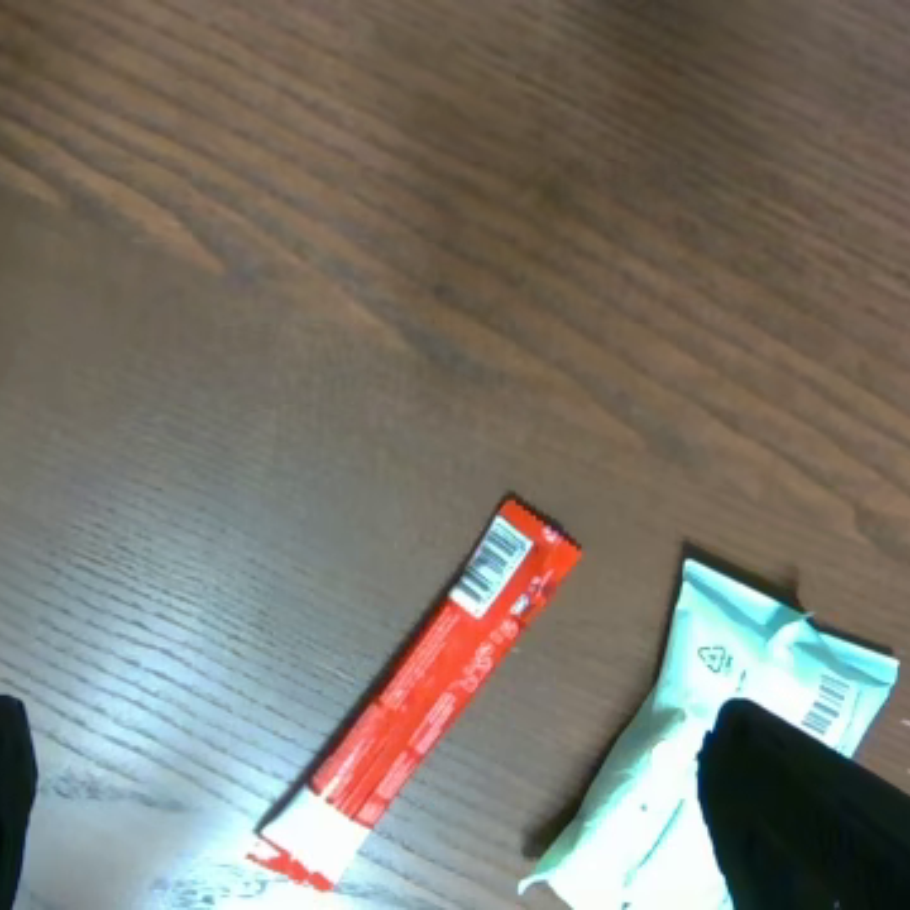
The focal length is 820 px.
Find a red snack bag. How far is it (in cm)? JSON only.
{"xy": [524, 557], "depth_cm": 28.4}
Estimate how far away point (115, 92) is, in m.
0.285
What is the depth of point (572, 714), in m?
0.294
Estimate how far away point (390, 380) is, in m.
0.289
